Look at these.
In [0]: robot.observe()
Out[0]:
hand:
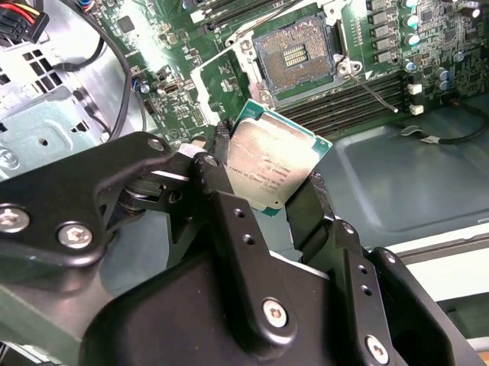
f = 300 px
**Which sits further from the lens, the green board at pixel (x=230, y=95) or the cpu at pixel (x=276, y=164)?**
The green board.

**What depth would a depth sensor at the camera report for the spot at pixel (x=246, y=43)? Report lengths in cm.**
24.5 cm.

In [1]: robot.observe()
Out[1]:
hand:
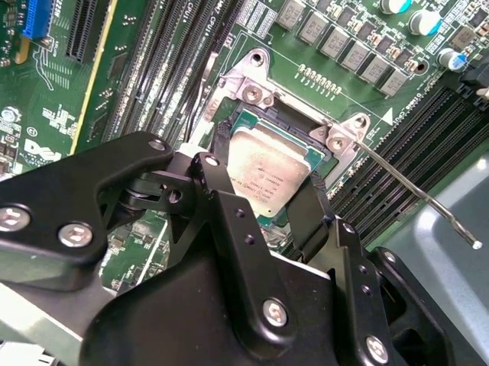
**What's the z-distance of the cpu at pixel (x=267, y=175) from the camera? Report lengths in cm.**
14.9 cm.

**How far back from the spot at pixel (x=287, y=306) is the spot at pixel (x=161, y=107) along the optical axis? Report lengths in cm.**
7.5 cm.

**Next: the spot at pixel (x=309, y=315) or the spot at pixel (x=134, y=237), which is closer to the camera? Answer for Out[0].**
The spot at pixel (x=309, y=315).

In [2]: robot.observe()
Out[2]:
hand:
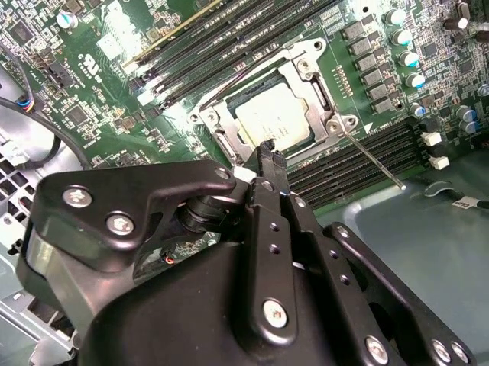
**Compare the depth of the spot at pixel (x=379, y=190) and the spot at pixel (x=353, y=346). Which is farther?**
The spot at pixel (x=379, y=190).

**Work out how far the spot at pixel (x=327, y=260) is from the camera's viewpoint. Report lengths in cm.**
9.0 cm.

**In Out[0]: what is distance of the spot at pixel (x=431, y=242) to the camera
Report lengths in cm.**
17.1 cm.

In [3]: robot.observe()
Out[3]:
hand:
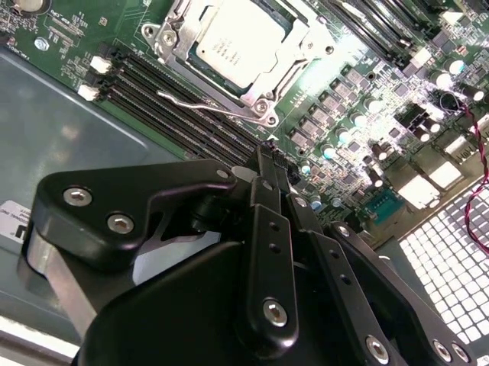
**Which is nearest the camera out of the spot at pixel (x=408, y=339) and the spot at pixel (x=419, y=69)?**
The spot at pixel (x=408, y=339).

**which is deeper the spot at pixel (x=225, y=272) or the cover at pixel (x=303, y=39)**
The cover at pixel (x=303, y=39).

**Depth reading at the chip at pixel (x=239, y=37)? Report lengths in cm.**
17.4 cm.

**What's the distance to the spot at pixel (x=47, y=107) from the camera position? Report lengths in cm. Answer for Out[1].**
14.6 cm.

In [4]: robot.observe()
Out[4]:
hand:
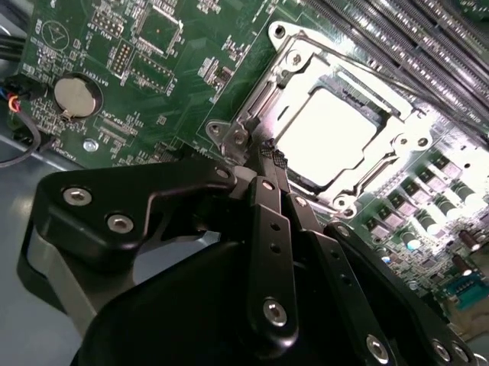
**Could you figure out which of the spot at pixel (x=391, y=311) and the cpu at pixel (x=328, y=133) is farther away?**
The cpu at pixel (x=328, y=133).

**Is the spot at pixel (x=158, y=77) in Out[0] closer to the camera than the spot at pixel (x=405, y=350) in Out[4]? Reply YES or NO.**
NO.

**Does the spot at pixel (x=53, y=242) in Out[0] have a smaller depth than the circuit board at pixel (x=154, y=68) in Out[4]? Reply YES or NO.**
YES.

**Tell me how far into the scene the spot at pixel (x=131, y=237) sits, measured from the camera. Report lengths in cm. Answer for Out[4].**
6.9 cm.

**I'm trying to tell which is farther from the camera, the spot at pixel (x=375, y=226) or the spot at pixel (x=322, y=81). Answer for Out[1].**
The spot at pixel (x=375, y=226).

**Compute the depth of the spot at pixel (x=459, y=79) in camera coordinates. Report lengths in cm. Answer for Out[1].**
12.0 cm.

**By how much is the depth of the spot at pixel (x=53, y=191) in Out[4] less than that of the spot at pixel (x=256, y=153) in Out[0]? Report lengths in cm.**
7.2 cm.

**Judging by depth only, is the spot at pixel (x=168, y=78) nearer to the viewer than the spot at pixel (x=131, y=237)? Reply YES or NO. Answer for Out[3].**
NO.

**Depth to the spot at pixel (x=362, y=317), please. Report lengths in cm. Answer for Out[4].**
7.1 cm.

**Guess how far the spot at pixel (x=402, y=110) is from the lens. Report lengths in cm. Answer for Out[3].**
19.9 cm.

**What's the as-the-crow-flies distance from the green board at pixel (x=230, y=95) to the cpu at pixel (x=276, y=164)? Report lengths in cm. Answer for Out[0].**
15.2 cm.

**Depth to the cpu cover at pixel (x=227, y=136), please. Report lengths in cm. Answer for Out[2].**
21.3 cm.

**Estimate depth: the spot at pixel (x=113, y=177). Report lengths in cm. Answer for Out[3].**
8.4 cm.

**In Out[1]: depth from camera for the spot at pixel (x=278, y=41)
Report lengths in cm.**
12.5 cm.

